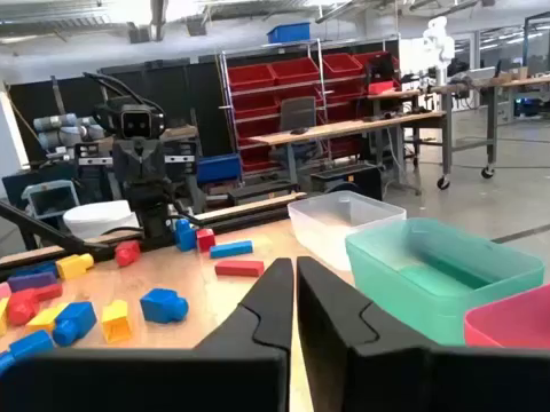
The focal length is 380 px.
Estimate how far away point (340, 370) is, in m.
0.064
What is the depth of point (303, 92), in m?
4.532
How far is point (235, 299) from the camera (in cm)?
50.4
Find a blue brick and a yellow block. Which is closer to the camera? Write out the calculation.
Blue brick: at (229, 250), depth: about 64.3 cm
Yellow block: at (115, 324), depth: about 44.3 cm
Depths: 44.3 < 64.3
Answer: yellow block
